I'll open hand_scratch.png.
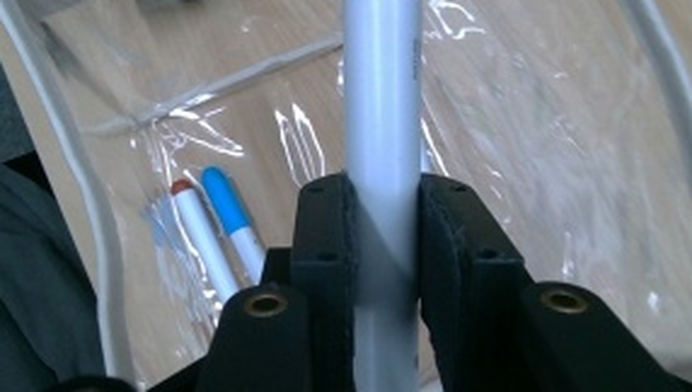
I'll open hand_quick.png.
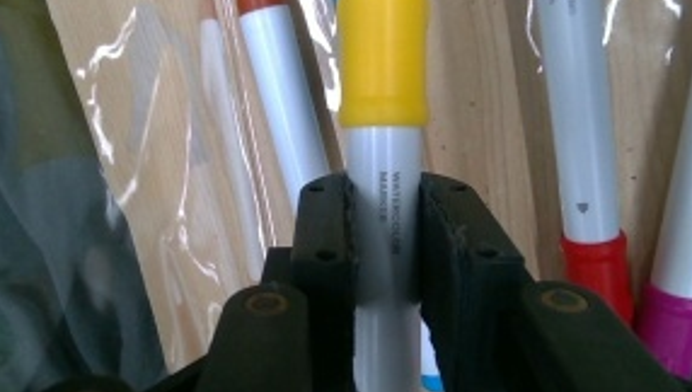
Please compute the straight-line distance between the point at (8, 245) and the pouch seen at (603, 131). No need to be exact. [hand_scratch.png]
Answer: 17 inches.
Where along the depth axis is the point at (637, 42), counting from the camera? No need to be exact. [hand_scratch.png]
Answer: 15 inches.
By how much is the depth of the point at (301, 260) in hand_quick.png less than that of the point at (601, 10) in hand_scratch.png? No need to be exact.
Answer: 12 inches.
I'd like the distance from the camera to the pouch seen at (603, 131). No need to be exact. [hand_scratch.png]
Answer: 15 inches.
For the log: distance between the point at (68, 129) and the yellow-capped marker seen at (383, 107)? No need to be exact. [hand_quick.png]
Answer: 6 inches.
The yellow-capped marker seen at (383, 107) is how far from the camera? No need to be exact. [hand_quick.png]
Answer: 4 inches.
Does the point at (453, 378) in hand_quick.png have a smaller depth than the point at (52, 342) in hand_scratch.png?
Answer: Yes.
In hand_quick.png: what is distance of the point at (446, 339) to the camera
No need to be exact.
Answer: 3 inches.
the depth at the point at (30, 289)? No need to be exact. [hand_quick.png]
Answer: 8 inches.
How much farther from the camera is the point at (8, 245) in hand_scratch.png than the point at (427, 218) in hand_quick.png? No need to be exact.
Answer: 11 inches.
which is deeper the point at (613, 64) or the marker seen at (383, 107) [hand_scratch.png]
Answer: The point at (613, 64).
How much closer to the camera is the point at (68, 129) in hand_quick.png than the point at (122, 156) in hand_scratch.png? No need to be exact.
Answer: 6 inches.
